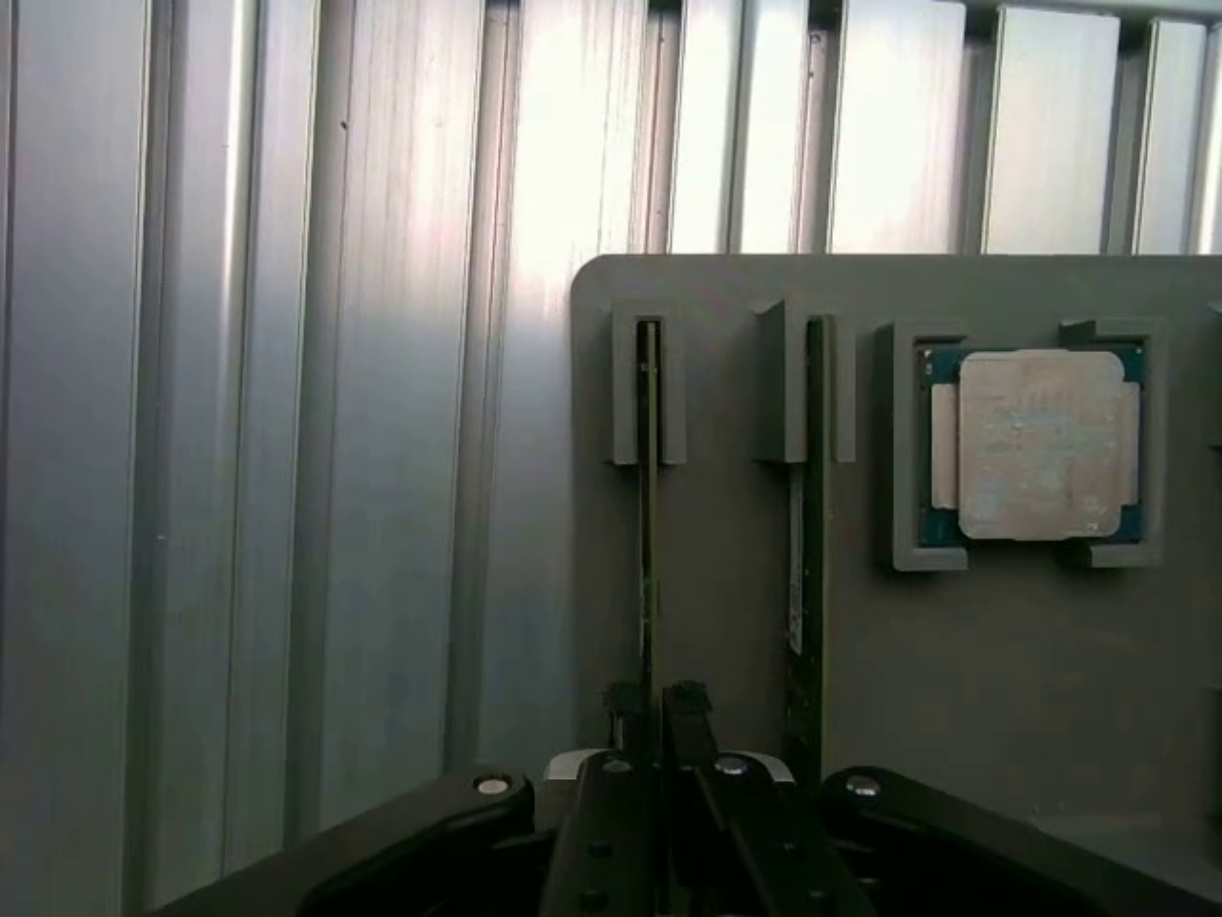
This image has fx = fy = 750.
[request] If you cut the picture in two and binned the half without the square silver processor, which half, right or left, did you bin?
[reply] Left.
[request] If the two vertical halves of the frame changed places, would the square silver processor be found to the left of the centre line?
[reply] Yes.
